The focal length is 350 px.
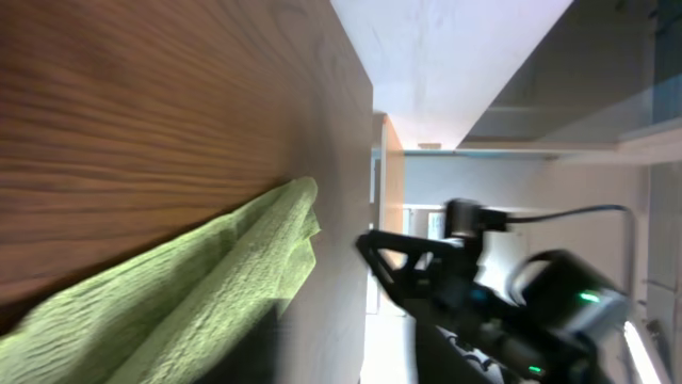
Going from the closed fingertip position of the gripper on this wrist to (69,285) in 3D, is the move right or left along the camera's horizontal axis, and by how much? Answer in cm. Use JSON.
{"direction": "left", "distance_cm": 11.1}

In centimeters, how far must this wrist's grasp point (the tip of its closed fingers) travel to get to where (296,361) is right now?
38.2

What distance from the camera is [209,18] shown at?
0.225 metres

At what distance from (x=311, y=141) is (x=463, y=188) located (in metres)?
2.983

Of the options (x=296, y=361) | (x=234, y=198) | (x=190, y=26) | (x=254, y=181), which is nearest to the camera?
(x=190, y=26)

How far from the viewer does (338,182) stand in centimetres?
61.4

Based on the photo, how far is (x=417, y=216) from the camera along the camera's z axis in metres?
3.422

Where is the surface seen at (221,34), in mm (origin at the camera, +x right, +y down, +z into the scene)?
(-85, -109, 238)

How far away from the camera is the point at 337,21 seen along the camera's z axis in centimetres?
56.2

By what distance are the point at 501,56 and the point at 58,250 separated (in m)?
0.819

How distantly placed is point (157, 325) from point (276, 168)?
0.187 meters

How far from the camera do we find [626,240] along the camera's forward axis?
2.879 meters

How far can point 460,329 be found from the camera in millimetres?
307

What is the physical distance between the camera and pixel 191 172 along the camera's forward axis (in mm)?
214

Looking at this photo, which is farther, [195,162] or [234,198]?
[234,198]

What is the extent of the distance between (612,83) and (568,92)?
0.334 metres

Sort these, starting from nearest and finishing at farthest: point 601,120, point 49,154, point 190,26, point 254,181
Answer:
point 49,154, point 190,26, point 254,181, point 601,120

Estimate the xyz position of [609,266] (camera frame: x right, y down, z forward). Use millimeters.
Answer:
(2261, 625, 2919)

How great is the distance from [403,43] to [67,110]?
2.217 ft

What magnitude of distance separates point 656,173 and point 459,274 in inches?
137.13

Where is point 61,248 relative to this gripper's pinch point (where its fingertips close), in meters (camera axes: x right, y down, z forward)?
(-0.111, -0.012, 0.040)

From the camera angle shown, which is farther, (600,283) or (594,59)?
(594,59)

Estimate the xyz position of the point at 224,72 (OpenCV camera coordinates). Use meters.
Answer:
(-0.085, -0.085, 0.244)

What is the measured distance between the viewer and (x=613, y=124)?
9.191 feet

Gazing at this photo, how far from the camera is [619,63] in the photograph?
9.460 feet

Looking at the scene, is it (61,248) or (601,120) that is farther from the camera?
(601,120)

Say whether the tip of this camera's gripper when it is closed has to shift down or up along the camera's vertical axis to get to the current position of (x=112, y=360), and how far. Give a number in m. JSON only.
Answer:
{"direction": "down", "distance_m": 0.045}
